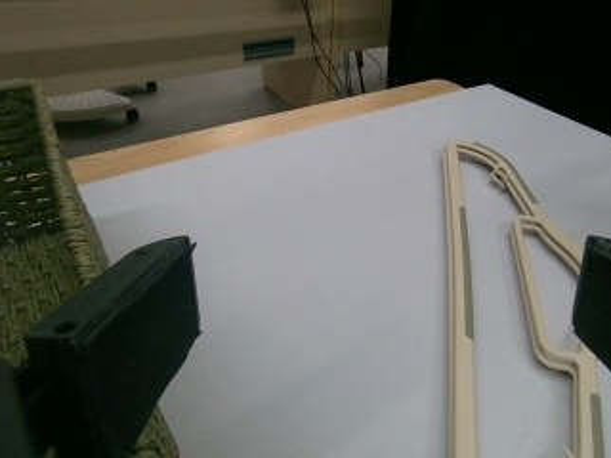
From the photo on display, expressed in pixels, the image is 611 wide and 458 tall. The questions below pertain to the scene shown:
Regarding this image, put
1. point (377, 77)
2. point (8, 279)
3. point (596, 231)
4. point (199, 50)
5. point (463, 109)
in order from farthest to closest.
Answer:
point (377, 77)
point (199, 50)
point (463, 109)
point (596, 231)
point (8, 279)

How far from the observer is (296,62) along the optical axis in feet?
6.078

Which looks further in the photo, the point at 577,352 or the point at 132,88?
the point at 132,88

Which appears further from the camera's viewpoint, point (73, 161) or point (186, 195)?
point (73, 161)

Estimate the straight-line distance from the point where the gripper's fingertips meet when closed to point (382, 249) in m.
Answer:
0.242

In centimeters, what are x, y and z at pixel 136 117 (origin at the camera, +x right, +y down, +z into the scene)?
(-72.1, -48.1, 184.8)

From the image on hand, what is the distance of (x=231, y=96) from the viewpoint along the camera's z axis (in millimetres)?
2083

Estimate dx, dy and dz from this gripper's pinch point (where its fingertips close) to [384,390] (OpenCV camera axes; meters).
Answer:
(0.029, 0.091, 0.137)

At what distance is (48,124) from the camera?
253mm

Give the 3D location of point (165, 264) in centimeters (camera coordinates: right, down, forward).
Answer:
(-2.7, 0.7, 8.3)

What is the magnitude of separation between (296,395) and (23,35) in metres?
1.352

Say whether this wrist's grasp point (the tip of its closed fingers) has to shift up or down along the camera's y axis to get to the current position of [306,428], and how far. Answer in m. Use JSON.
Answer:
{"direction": "down", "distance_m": 0.104}

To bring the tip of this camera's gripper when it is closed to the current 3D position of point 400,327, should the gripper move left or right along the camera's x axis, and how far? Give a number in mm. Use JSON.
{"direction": "right", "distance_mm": 47}

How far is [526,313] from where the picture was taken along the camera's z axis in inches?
11.60

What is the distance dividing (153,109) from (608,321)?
208.5 cm

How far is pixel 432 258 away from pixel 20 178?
0.325 m

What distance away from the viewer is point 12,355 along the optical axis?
264 mm

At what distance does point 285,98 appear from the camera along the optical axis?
2.059m

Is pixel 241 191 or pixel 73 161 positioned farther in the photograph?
pixel 73 161

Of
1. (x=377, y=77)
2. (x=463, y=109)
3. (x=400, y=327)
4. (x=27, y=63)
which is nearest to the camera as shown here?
(x=400, y=327)

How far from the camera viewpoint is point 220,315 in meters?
0.294

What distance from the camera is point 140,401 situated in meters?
0.073

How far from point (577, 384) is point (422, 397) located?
101 millimetres

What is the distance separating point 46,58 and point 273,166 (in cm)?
113.5

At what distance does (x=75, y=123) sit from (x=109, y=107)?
202 mm

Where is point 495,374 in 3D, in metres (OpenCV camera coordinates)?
(0.122, 0.094, 0.256)

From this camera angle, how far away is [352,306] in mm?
301
